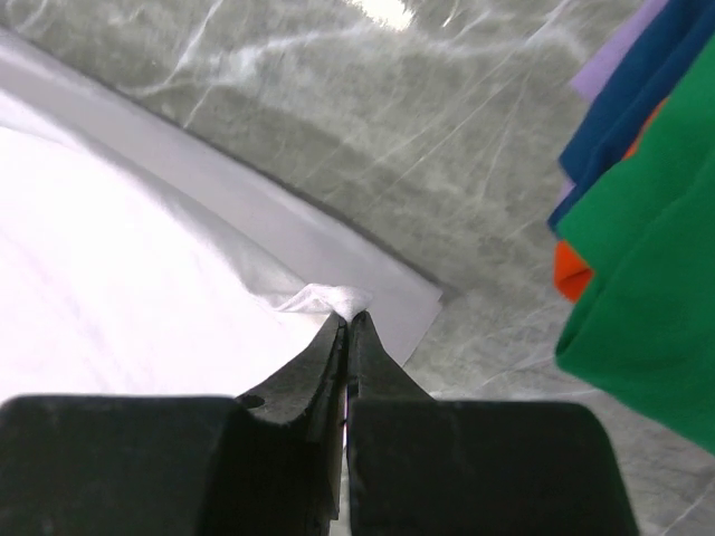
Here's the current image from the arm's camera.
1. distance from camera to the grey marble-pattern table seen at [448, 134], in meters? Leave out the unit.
0.197
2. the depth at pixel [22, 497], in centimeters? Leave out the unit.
3.0
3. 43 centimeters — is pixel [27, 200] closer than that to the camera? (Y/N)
Y.
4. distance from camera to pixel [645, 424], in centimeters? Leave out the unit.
21.9
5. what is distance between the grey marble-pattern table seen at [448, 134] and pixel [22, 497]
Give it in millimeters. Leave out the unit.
193
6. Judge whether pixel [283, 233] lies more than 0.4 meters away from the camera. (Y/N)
N.
